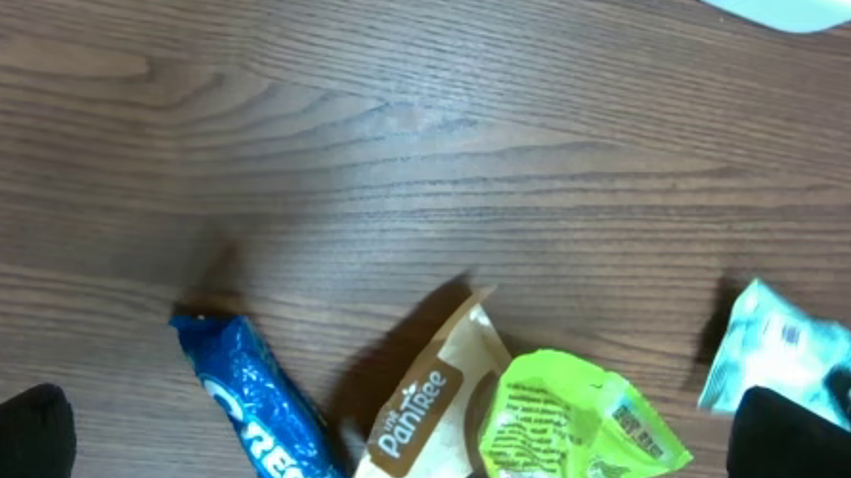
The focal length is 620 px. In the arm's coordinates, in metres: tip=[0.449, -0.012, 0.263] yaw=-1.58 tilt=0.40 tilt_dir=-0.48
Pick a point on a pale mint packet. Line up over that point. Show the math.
Pale mint packet: at (783, 347)
Where the gripper would land: (300, 213)
Gap right in the picture ≈ 0.310 m
Gap up in the picture ≈ -0.087 m
Picture right, in the arm's axes = (cos(yaw), sin(yaw)) = (cos(-1.58), sin(-1.58)) = (-0.009, -1.000)
Picture up, in the arm's axes = (-sin(yaw), cos(yaw)) = (1.000, -0.009)
Move = gap right * picture right + gap up * picture up = 0.310 * (-0.009, -1.000) + (-0.087) * (1.000, -0.009) = (-0.090, -0.309) m
Goal = tip + move = (0.449, -0.012) + (-0.090, -0.309) = (0.359, -0.321) m
Distance to move = sqrt((-0.090)^2 + (-0.309)^2) = 0.322 m
Lined up before the move (within 0.02 m)? 0.322 >= 0.02, so no
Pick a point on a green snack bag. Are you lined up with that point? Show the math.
Green snack bag: at (578, 440)
Where the gripper would land: (300, 213)
Gap right in the picture ≈ 0.134 m
Gap up in the picture ≈ -0.106 m
Picture right, in the arm's axes = (cos(yaw), sin(yaw)) = (cos(-1.58), sin(-1.58)) = (-0.009, -1.000)
Picture up, in the arm's axes = (-sin(yaw), cos(yaw)) = (1.000, -0.009)
Move = gap right * picture right + gap up * picture up = 0.134 * (-0.009, -1.000) + (-0.106) * (1.000, -0.009) = (-0.107, -0.133) m
Goal = tip + move = (0.449, -0.012) + (-0.107, -0.133) = (0.342, -0.145) m
Distance to move = sqrt((-0.107)^2 + (-0.133)^2) = 0.171 m
Lined up (within 0.02 m)? 0.171 >= 0.02, so no
